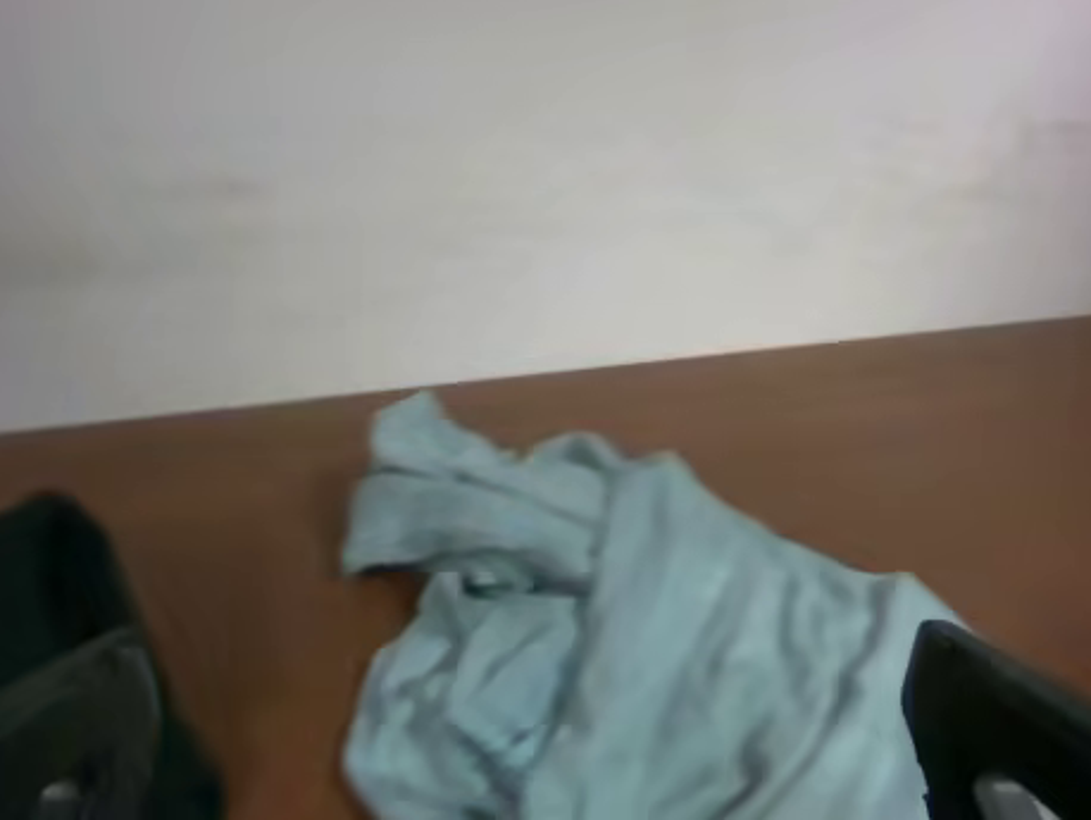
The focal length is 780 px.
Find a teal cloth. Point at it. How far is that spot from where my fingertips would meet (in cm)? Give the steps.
Where the fingertips would meet: at (529, 666), depth ≈ 9.5 cm
Teal cloth: at (641, 668), depth ≈ 31.4 cm
Ahead = object depth - fingertip depth = 31.4 - 9.5 = 21.9 cm
Right of the fingertips ≈ 4.3 cm
Down from the fingertips ≈ 7.9 cm
Total distance = sqrt(ahead^2 + right^2 + down^2) = sqrt(21.9^2 + 4.3^2 + 7.9^2) = 23.7 cm
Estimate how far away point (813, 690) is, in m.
0.31
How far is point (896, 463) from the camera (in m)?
0.53
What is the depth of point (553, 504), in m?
0.41
